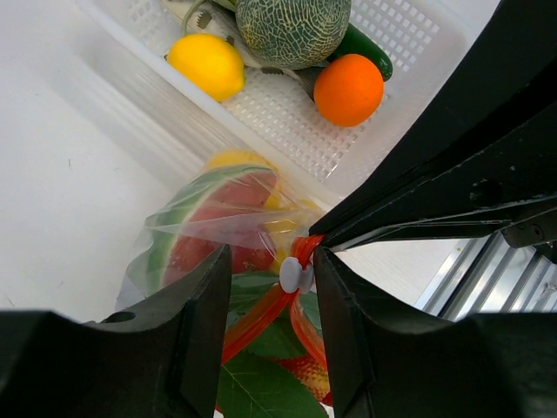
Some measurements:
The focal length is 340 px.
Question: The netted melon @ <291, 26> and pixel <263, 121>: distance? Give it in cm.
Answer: 11.9 cm

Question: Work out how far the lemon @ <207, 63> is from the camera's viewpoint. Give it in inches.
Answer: 13.8 in

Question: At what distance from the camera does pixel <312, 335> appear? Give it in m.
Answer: 0.166 m

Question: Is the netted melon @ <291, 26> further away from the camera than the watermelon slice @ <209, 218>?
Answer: Yes

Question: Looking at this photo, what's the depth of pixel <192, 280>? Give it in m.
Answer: 0.103 m

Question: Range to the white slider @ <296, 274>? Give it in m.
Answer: 0.152 m

